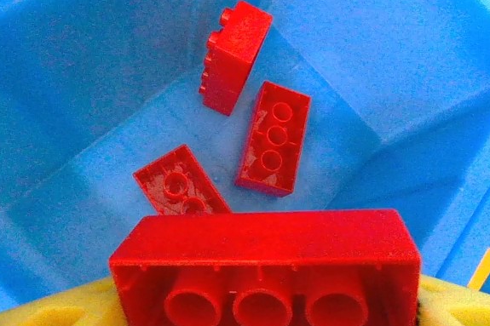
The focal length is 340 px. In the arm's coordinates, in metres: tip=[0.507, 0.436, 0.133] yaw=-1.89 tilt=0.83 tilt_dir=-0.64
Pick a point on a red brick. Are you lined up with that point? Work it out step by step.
Red brick: pixel (266, 254)
Going straight down, the gripper lands at: (267, 289)
Gap right in the image ≈ -0.010 m
Gap up in the image ≈ 0.007 m
Image right, in the arm's axes = (cos(yaw), sin(yaw)) = (cos(-1.89), sin(-1.89)) = (-0.314, -0.949)
Image up, in the arm's axes = (-sin(yaw), cos(yaw)) = (0.949, -0.314)
Move = gap right · image right + gap up · image up = -0.010 · (-0.314, -0.949) + 0.007 · (0.949, -0.314) = (0.010, 0.007) m
New position = tip + move = (0.507, 0.436) + (0.010, 0.007) = (0.517, 0.443) m
Length of the move = √(0.010² + 0.007²) = 0.012 m
Lined up (within 0.02 m)? 0.012 < 0.02, so yes
